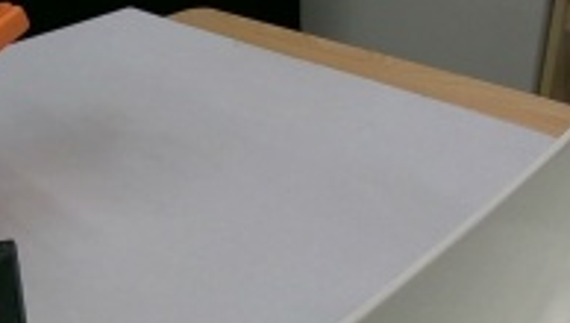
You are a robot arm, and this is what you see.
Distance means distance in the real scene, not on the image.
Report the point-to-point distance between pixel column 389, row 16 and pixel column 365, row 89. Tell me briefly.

They're about 132.8 centimetres apart.

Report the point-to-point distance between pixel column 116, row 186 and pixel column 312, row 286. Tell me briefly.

They're about 15.9 centimetres apart.

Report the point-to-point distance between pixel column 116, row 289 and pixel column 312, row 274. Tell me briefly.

They're about 9.9 centimetres apart.

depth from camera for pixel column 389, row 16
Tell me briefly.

177.9 centimetres, roughly.

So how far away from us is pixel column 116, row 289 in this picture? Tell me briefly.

About 31.4 centimetres from the camera.

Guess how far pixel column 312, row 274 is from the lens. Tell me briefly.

Around 31.6 centimetres.

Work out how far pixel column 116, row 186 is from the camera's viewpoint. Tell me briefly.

40.3 centimetres from the camera.

